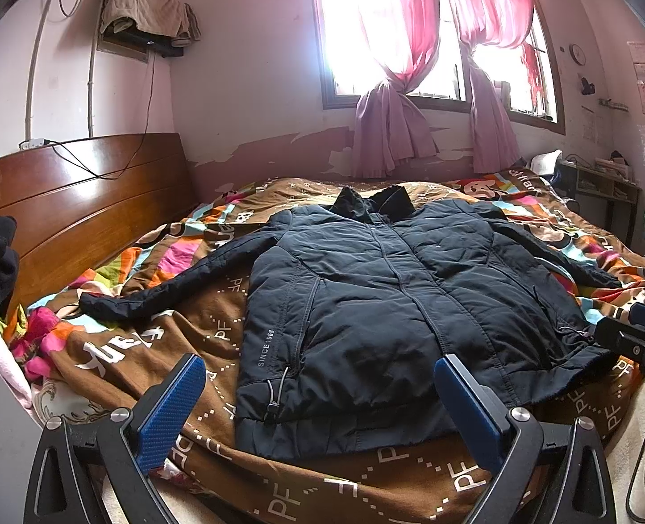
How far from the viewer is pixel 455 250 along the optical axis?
46.8 cm

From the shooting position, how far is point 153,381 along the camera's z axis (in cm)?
25.6

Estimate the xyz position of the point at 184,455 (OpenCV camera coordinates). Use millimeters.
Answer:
(-123, 169, 176)

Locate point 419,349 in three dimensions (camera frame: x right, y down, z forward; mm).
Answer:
(94, 84, 246)

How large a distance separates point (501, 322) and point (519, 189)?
4.295 feet

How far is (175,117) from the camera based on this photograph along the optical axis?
1352 mm

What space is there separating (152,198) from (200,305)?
956 millimetres

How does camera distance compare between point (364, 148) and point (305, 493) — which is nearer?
point (305, 493)

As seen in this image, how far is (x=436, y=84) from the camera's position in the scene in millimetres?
1318

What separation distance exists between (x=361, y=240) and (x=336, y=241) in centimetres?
5.3

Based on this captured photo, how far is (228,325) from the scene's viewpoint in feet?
1.25

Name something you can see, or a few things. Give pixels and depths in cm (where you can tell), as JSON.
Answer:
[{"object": "jacket", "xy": [396, 307], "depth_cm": 31.3}, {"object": "blanket", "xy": [316, 490], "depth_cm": 15.9}, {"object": "headboard", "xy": [79, 200]}, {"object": "window", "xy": [447, 56]}]

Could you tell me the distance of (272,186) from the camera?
1170 mm

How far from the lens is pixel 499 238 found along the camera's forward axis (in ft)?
1.55

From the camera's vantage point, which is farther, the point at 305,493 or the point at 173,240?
the point at 173,240

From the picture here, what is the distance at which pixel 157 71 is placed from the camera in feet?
3.60

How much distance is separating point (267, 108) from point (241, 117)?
155mm

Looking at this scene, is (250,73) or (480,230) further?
(250,73)
